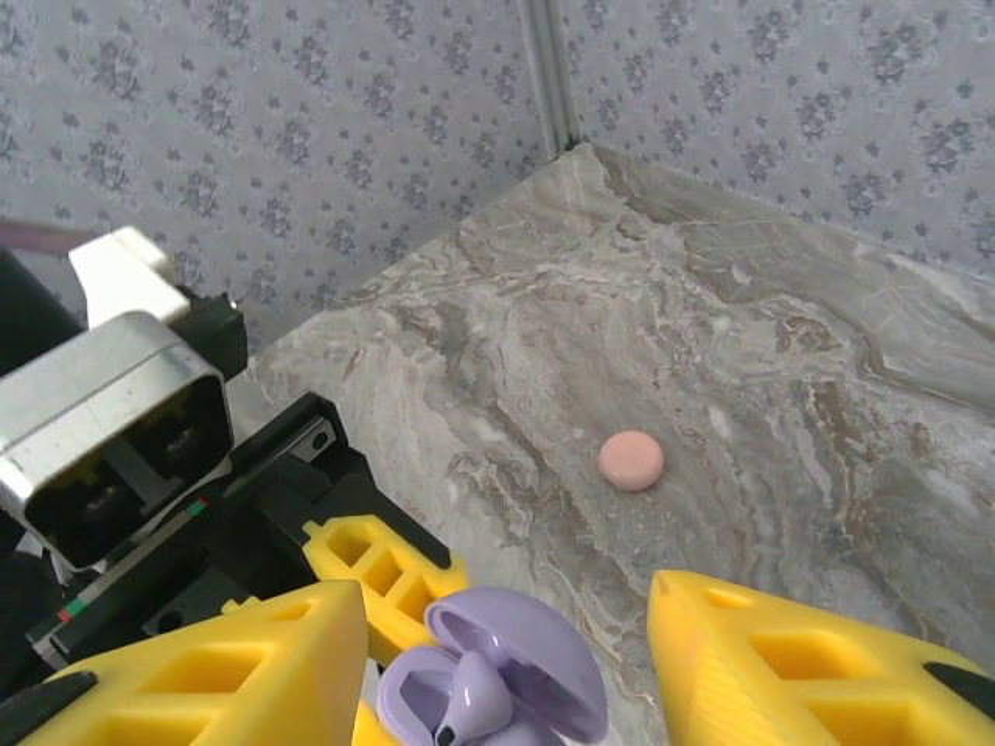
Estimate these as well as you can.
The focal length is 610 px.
(1) Coming at the pale pink disc at (630, 457) from the same side as the pale earbud at (478, 711): is that the right or left in the camera image?
Solution: Left.
(2) If the pale earbud at (478, 711) were nudged slightly rightward in the image, would it get farther sideways from the pale pink disc at (630, 457)?
Solution: No.
